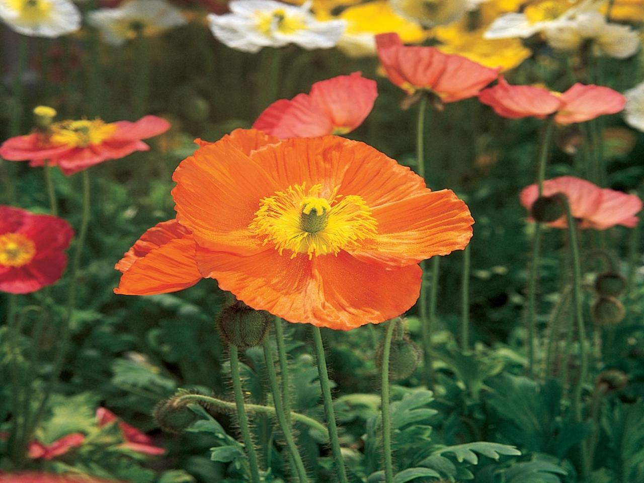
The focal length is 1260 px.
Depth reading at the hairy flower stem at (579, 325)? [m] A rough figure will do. 0.53
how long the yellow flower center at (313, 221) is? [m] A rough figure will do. 0.04
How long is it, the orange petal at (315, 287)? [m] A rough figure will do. 0.06
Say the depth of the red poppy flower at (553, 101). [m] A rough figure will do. 0.51
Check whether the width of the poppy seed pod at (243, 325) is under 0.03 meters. yes
